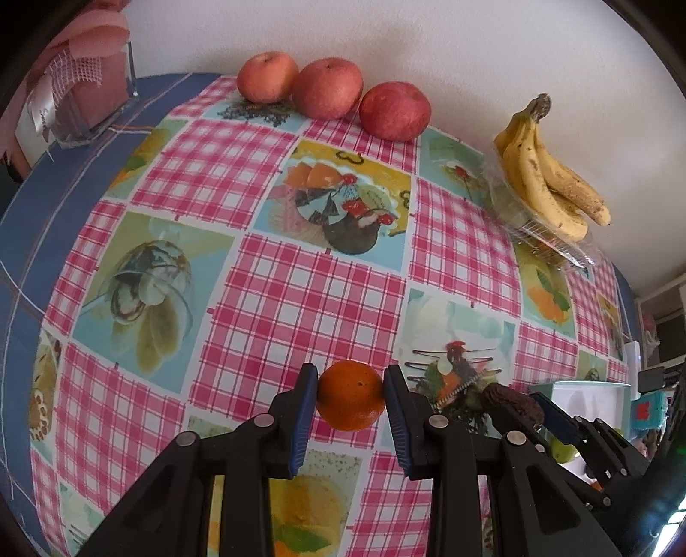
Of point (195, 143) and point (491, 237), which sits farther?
point (491, 237)

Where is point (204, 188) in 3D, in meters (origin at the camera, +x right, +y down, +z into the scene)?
(-0.115, -0.091, 0.176)

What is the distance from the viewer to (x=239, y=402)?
5.61 inches

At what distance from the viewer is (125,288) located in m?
0.141

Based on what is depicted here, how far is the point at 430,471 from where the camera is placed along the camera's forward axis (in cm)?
6.1

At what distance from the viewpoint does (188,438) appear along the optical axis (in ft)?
0.196

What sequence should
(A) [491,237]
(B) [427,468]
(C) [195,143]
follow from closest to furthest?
(B) [427,468] → (C) [195,143] → (A) [491,237]

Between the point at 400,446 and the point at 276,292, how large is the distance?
12.5 centimetres

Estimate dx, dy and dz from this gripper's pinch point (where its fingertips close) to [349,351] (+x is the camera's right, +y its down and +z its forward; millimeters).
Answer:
(1, -2, 39)

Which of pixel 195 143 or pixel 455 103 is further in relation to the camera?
pixel 455 103

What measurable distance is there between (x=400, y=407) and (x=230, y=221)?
16.8cm

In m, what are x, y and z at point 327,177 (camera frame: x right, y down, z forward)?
(-0.017, -0.105, 0.205)

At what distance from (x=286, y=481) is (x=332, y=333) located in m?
0.102

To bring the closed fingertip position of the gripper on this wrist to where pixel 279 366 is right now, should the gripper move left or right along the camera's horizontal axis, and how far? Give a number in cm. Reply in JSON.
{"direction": "left", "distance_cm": 4.2}

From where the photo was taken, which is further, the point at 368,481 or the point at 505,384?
the point at 505,384

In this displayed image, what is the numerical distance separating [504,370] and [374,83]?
14.22 inches

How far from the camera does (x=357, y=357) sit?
0.169 m

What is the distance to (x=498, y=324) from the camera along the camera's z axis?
0.662 ft

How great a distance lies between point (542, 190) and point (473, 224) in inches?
3.27

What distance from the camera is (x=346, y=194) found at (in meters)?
0.204

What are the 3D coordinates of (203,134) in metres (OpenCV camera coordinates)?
(-0.142, -0.164, 0.192)

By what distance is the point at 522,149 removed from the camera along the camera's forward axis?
0.172m

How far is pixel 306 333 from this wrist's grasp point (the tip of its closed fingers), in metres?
0.046

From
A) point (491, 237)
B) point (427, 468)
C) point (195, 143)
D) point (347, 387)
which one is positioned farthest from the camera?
point (491, 237)

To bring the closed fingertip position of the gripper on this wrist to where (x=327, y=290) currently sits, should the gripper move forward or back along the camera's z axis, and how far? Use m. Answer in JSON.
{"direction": "forward", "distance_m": 0.046}

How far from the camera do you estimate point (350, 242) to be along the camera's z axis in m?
0.190

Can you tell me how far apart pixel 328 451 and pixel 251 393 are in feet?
0.196
